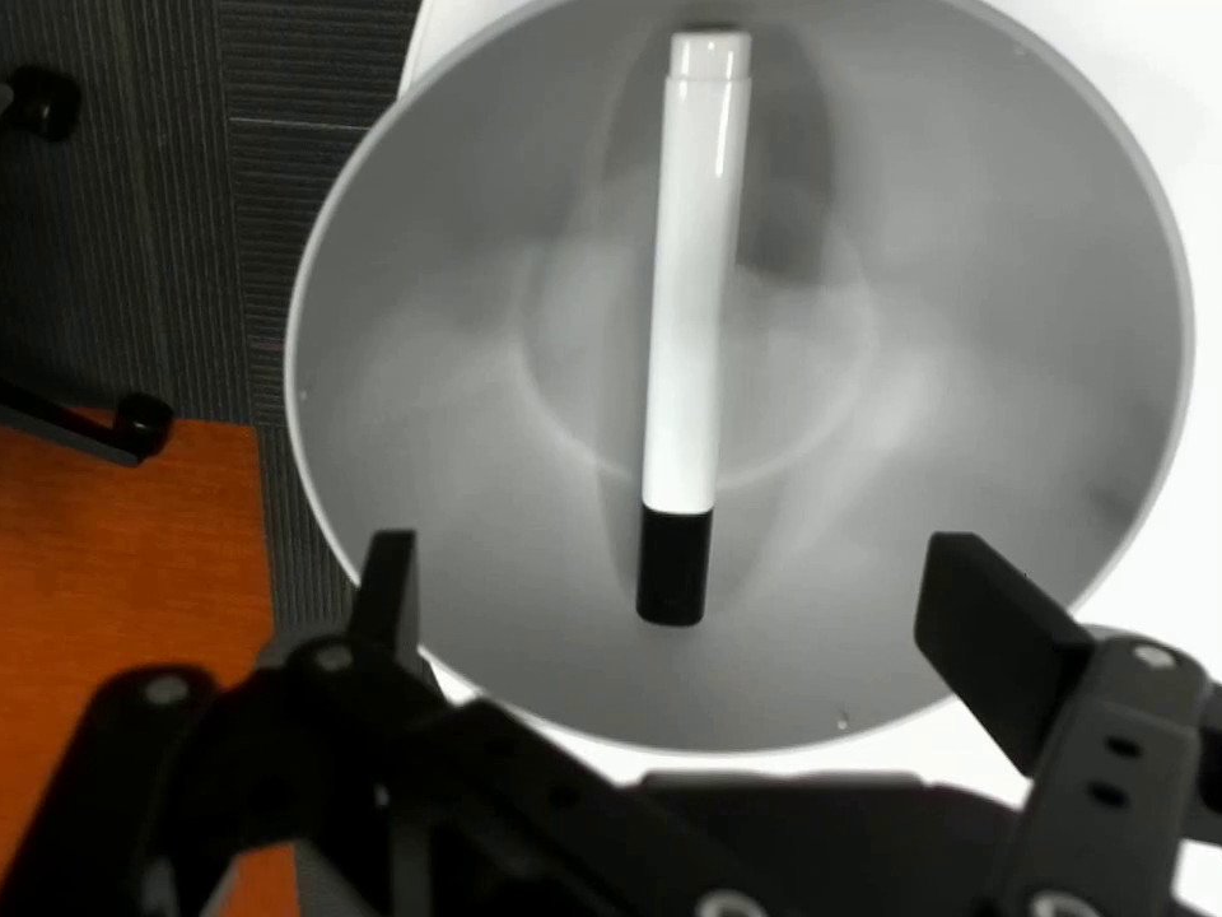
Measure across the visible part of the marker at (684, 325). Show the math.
Actual span ~ 1.6 cm
Opposite edges: (650, 323), (719, 329)
Apparent span = sqrt((719 - 650)**2 + (329 - 323)**2) = 69 px
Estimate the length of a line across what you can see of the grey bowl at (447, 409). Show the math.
Actual span ~ 16.6 cm
Opposite edges: (287, 376), (1190, 376)
Apparent span = 1190 - 287 = 903 px
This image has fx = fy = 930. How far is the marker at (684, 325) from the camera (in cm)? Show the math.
Depth = focal length * actual span / apparent span = 930 * 1.6 / 69 = 21.6 cm
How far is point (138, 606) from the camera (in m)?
1.253
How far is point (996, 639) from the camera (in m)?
0.135
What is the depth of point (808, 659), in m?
0.230
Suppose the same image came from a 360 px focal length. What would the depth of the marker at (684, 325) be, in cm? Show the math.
Depth = focal length * actual span / apparent span = 360 * 1.6 / 69 = 8.3 cm
